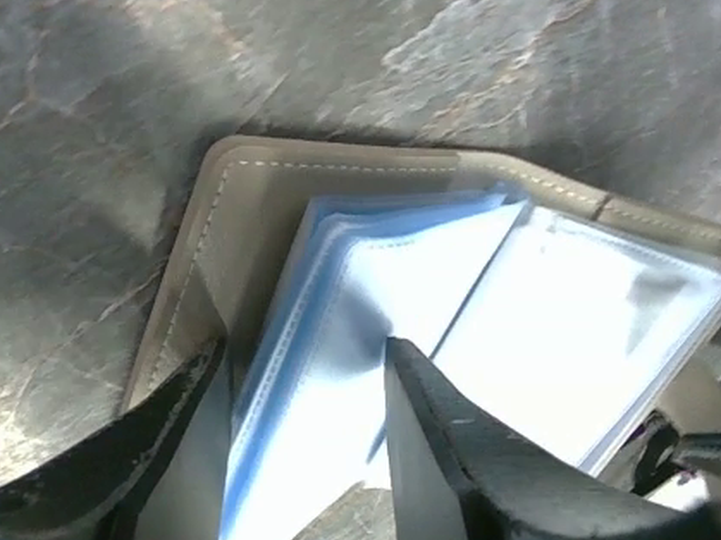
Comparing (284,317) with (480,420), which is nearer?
(480,420)

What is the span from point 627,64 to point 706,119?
0.05 metres

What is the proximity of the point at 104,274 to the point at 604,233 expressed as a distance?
110 millimetres

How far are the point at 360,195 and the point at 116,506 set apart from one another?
0.09 m

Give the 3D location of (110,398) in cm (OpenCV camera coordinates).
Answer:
(-5.0, 2.6, 14.6)

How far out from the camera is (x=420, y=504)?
10.0cm

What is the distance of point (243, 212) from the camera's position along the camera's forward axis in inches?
5.32

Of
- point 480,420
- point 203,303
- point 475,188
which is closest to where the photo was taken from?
point 480,420

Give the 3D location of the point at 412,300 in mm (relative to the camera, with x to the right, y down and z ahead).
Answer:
(11, 6, 160)

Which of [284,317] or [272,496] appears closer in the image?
[284,317]

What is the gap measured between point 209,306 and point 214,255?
13 mm

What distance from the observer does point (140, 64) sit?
0.346 ft

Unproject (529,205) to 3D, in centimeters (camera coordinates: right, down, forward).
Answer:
(3.7, -1.4, 16.8)

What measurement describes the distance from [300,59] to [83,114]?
0.118 feet

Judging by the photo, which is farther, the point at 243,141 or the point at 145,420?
the point at 243,141

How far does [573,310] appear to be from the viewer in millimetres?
184

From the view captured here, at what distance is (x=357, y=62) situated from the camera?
0.13m

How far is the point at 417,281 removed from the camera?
157 mm

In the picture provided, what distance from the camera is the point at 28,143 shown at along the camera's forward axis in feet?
0.34

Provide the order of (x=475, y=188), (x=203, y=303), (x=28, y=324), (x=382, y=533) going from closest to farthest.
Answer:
(x=28, y=324), (x=203, y=303), (x=475, y=188), (x=382, y=533)

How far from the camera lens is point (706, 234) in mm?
184

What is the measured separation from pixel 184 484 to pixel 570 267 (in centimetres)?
11.3

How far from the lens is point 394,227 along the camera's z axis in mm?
147
